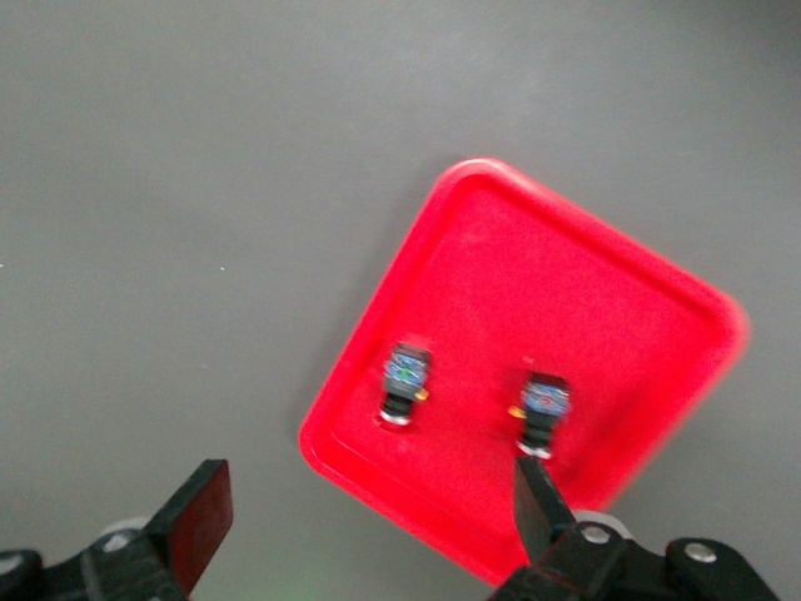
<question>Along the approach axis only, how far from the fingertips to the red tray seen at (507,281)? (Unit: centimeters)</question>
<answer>approximately 26 centimetres</answer>
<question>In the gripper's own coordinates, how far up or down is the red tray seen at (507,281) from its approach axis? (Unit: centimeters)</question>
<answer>6 centimetres up</answer>
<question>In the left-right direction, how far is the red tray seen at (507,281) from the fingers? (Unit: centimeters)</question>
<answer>10 centimetres right</answer>
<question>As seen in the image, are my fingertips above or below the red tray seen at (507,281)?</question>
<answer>below</answer>
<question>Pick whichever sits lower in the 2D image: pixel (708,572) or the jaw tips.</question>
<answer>pixel (708,572)</answer>
